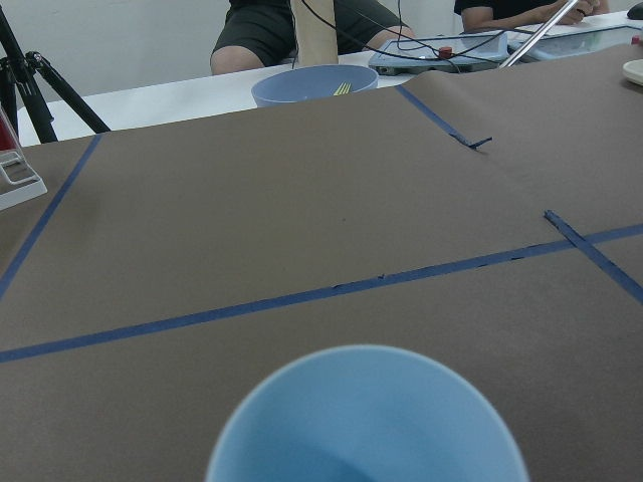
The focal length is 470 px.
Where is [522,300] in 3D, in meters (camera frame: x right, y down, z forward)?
(0.117, 0.033, 0.272)

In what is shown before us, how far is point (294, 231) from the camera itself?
36.2cm

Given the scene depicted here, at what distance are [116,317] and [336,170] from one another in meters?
0.23

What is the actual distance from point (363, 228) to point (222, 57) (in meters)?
1.04

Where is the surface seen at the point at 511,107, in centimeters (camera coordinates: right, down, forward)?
(21.2, -15.2, 52.2)

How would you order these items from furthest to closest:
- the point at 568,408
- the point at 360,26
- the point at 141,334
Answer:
the point at 360,26 > the point at 141,334 > the point at 568,408

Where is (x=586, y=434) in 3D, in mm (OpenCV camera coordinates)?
(114, 82, 201)

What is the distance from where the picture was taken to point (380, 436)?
0.583 ft

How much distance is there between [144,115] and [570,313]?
0.94 metres

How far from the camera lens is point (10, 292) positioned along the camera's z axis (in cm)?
33.7

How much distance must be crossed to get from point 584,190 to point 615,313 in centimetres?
14.2

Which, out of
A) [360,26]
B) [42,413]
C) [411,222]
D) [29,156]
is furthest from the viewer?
[360,26]

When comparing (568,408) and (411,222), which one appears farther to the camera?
(411,222)

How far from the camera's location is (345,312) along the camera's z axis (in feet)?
0.92

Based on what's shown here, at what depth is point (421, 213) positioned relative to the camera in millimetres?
363

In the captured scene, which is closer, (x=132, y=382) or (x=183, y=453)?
(x=183, y=453)

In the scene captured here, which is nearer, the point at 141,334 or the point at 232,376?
the point at 232,376

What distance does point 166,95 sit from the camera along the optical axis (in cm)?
110.3

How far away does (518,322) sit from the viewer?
25.8 centimetres

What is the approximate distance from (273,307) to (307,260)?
0.05m

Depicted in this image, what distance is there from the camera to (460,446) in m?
0.16

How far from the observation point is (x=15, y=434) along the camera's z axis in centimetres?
23.5

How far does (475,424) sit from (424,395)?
0.02 meters
